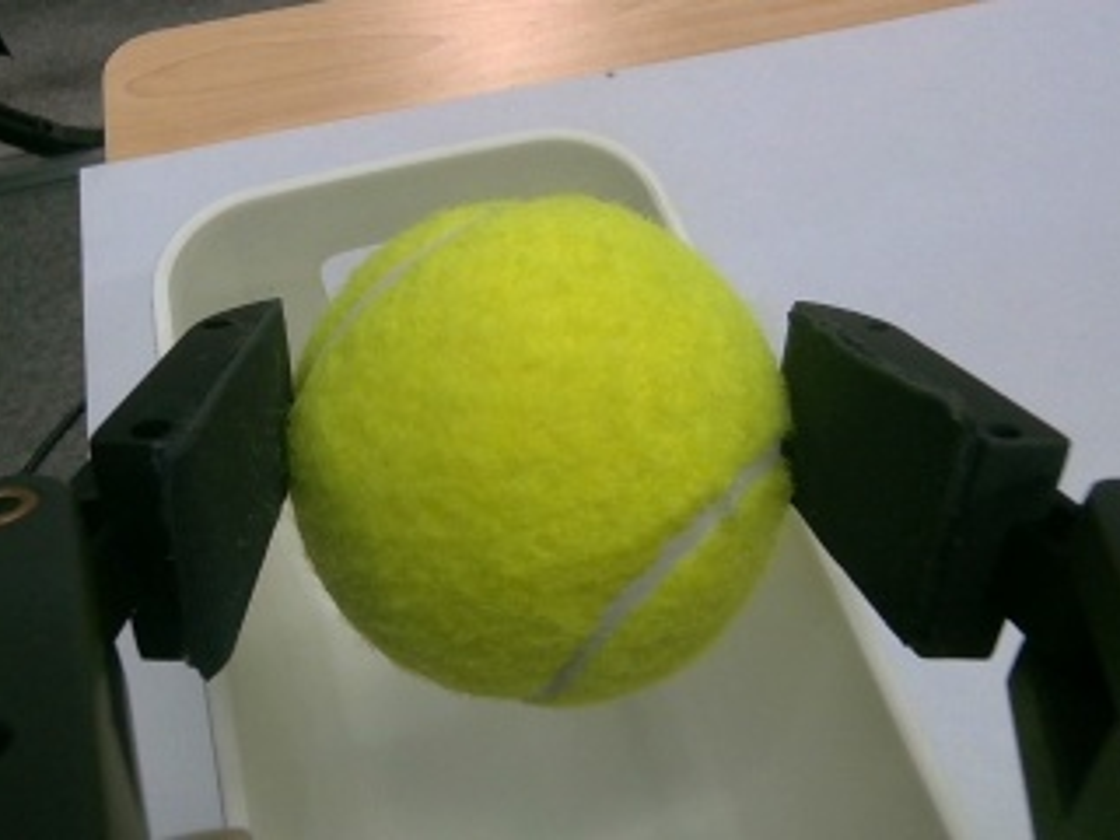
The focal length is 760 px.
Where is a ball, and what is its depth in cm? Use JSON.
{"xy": [540, 442], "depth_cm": 8.7}
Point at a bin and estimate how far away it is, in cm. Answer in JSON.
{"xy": [274, 229], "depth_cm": 16.1}
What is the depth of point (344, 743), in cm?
19.1
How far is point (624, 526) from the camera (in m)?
0.088
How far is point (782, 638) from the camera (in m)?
0.137
